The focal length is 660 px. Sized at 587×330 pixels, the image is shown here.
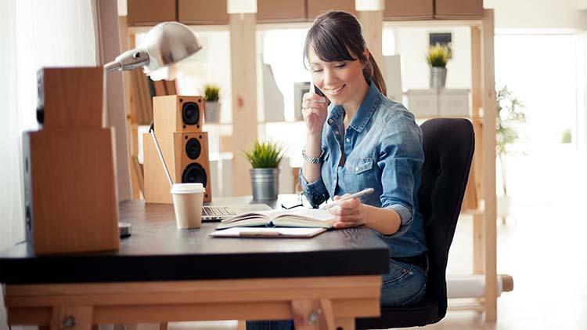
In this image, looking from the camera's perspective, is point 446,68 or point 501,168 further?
point 501,168

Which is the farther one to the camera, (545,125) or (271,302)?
(545,125)

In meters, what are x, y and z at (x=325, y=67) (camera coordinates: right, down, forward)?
(0.09, -0.29, 1.93)

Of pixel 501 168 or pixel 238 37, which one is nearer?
pixel 238 37

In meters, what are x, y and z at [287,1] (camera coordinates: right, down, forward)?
(-0.03, -0.85, 3.43)

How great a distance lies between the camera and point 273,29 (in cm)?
350

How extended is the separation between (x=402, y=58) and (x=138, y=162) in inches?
60.2

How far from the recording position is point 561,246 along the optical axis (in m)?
6.04

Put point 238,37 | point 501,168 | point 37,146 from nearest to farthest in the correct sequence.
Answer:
point 37,146 < point 238,37 < point 501,168

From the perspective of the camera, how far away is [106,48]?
3.00 meters

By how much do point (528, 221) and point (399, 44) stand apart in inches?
196

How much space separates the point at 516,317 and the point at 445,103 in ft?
4.07

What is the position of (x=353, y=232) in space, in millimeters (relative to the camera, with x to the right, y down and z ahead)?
(130, 146, 1433)

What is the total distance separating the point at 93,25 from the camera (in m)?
2.80

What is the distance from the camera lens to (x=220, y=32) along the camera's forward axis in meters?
3.71

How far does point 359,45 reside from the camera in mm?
1935

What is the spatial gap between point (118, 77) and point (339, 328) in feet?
6.72

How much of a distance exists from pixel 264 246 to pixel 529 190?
857 centimetres

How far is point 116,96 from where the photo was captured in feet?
9.93

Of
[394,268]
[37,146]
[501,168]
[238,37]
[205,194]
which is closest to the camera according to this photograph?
[37,146]

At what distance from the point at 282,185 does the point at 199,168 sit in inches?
45.2

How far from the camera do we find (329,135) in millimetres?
2123

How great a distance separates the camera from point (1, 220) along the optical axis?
1904mm
